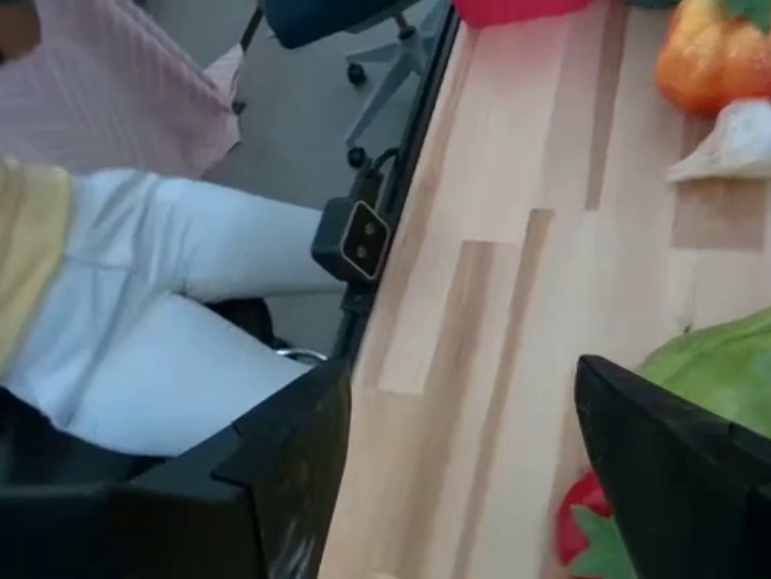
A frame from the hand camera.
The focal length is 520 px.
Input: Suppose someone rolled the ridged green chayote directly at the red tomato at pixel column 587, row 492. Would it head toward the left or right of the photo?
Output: Left.
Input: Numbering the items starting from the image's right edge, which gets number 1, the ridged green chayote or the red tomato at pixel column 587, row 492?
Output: The ridged green chayote.
